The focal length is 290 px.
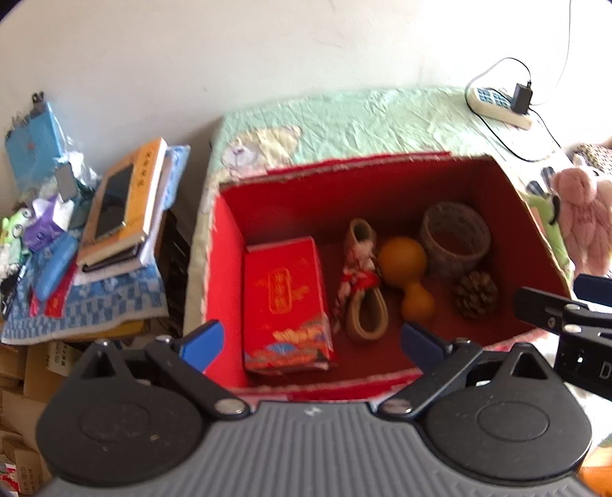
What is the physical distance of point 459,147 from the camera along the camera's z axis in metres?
0.455

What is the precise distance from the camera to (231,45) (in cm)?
45.3

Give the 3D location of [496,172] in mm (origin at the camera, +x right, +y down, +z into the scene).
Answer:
(193, -86, 248)

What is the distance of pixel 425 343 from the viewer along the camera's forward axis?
0.107m

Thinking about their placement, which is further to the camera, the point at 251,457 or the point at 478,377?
the point at 478,377

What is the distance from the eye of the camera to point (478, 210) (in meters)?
0.304

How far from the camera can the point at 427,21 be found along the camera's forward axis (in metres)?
0.432

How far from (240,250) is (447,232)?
266mm

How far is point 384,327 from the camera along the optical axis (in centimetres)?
27.0

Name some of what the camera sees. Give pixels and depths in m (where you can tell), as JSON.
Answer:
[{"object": "open red cardboard box", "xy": [226, 244], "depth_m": 0.261}, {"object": "orange gourd", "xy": [407, 268], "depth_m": 0.286}, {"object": "small red carton", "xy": [285, 302], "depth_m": 0.272}, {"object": "woven ring basket", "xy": [454, 238]}, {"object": "power strip", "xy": [501, 106], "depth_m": 0.481}, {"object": "pine cone", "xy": [476, 294], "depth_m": 0.268}]

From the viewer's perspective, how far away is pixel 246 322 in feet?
0.887

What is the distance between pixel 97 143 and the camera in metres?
0.543

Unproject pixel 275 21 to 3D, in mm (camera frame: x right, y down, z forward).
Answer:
(-78, -466, 425)

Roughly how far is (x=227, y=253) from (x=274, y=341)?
0.307 ft

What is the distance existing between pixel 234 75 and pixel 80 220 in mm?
479

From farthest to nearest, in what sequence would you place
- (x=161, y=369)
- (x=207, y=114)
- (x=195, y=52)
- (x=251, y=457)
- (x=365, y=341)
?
(x=207, y=114) → (x=195, y=52) → (x=365, y=341) → (x=161, y=369) → (x=251, y=457)

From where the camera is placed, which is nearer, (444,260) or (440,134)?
(444,260)

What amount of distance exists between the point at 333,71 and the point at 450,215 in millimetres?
437
